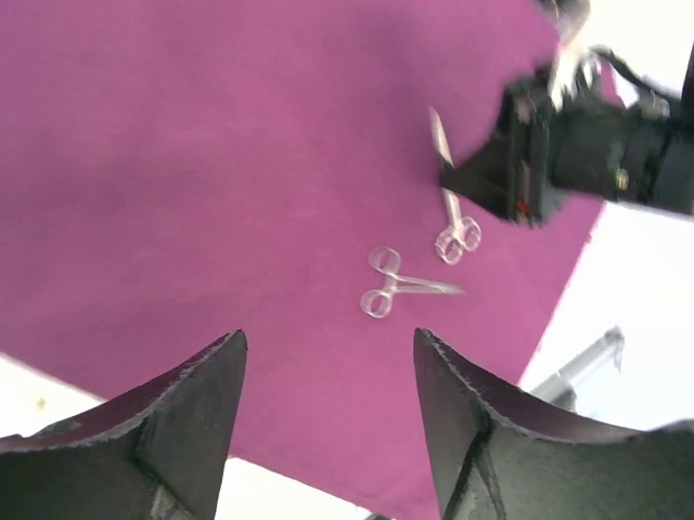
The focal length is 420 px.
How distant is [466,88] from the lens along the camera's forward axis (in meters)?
0.37

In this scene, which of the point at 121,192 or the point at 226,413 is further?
the point at 121,192

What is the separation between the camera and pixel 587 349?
26.91 inches

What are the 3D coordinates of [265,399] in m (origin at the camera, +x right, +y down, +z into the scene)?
(-0.062, 0.095, 0.296)

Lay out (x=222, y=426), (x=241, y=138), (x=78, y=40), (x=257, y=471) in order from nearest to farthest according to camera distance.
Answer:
(x=222, y=426) < (x=78, y=40) < (x=241, y=138) < (x=257, y=471)

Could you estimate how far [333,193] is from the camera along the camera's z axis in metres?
0.30

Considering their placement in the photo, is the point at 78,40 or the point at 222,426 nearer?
the point at 222,426

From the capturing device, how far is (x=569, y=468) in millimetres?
48

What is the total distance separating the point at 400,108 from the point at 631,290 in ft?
1.97

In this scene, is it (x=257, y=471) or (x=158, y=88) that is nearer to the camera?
(x=158, y=88)

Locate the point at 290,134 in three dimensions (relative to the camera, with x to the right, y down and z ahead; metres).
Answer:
(-0.041, -0.083, 0.272)

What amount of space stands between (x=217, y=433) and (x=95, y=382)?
0.15 metres

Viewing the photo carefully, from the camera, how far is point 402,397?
0.40 m

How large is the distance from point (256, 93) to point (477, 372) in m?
0.22

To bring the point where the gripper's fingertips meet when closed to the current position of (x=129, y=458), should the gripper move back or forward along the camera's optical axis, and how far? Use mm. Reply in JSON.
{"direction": "back", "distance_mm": 80}

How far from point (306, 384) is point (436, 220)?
0.18 m

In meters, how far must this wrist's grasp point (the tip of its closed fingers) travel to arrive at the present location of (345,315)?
0.18

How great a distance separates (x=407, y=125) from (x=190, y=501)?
0.993ft

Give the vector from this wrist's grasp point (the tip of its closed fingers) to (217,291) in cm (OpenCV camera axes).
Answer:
(-7.6, -0.7, 11.1)

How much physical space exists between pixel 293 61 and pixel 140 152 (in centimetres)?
11.0

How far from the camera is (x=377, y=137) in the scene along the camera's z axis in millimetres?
319

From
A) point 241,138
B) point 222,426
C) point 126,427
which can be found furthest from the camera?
point 241,138

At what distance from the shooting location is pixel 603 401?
2.547 feet

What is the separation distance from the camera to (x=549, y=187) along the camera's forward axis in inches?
10.52

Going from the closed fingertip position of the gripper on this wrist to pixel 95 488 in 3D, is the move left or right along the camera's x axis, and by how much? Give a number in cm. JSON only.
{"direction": "left", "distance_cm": 2.8}

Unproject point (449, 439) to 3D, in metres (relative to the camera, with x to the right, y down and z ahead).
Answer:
(0.023, 0.042, 0.100)

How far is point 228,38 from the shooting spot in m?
0.24
